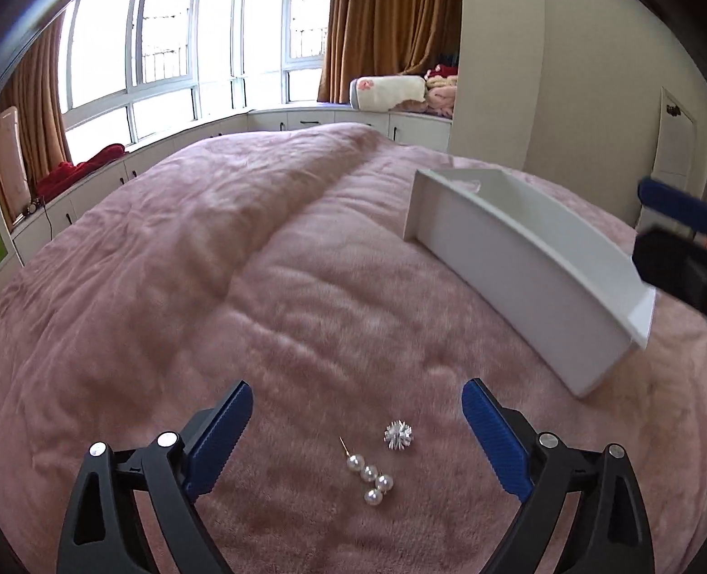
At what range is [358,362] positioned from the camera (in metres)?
0.209

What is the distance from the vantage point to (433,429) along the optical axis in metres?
0.176

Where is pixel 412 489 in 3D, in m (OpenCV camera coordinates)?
(0.039, 0.132, 0.145)

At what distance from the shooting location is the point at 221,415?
3.06 inches

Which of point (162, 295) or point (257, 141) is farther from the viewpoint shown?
point (257, 141)

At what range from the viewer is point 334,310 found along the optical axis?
24.2 centimetres

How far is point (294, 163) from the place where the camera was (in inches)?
17.41

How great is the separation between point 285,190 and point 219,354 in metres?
0.268

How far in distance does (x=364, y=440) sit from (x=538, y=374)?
0.174m

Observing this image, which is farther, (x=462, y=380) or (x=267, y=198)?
(x=267, y=198)

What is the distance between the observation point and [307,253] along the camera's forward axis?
29.1 centimetres

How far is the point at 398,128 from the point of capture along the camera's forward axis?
147.5 cm

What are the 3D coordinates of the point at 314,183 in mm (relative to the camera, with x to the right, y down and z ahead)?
(-64, -171, 431)

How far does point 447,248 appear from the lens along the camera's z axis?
0.310 metres

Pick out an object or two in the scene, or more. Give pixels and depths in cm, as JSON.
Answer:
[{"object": "pearl pin", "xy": [370, 477], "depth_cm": 14.9}, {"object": "white tray", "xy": [510, 271], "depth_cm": 23.6}, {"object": "pink blanket", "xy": [284, 289], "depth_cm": 25.5}]

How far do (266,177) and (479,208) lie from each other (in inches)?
12.31

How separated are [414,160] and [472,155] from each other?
0.787m

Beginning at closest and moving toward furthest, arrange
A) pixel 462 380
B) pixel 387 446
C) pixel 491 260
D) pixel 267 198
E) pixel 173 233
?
1. pixel 387 446
2. pixel 462 380
3. pixel 491 260
4. pixel 173 233
5. pixel 267 198
